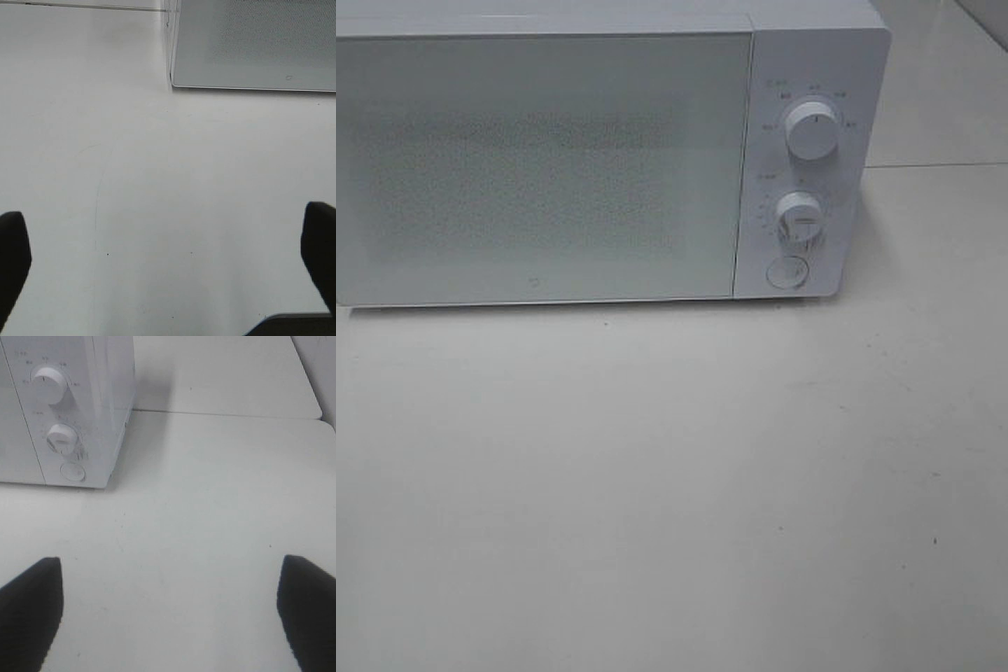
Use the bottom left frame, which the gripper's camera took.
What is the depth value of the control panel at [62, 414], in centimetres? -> 43.8 centimetres or so.
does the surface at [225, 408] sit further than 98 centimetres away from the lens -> No
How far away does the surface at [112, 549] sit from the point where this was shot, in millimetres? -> 475 millimetres or so.
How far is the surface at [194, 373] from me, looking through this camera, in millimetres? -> Around 827 millimetres.
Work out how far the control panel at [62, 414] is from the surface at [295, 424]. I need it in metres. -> Close to 0.467 metres.
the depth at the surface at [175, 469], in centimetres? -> Its depth is about 59.1 centimetres.
